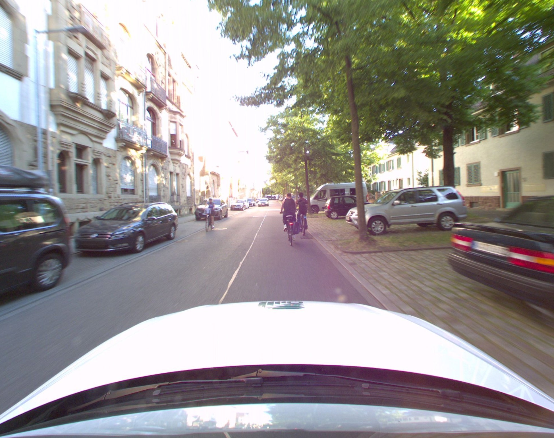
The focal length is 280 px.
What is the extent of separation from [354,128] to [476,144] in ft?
49.8

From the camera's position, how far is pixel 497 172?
650 inches

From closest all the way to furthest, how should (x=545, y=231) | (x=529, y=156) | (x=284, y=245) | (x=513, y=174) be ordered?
(x=545, y=231) < (x=284, y=245) < (x=529, y=156) < (x=513, y=174)

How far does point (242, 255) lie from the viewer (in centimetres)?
753

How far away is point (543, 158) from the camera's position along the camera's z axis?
44.7 feet

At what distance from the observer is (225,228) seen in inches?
583

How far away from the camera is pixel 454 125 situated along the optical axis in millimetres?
13143

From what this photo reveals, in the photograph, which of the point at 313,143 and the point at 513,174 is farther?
the point at 313,143

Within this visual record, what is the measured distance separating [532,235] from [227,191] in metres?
44.7

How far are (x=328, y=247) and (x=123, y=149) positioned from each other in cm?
1235

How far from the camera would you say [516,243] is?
3.09m

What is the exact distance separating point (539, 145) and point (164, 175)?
22504 millimetres

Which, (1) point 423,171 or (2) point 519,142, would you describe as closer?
(2) point 519,142

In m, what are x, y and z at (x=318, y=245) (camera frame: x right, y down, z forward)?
(1.33, 0.82, 9.05)

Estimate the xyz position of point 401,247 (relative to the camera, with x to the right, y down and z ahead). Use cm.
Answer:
(333, 73, 747)

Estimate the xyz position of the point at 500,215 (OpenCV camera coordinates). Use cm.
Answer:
(338, -7, 418)

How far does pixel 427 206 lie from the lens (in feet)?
33.4

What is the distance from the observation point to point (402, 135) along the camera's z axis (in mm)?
17249

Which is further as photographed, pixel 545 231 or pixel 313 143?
pixel 313 143

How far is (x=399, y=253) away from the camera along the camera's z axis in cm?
702

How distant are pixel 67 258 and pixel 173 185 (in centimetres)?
1703

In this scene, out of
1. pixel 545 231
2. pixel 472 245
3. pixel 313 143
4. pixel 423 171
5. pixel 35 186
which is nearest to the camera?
pixel 545 231

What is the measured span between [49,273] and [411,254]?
7.70 m
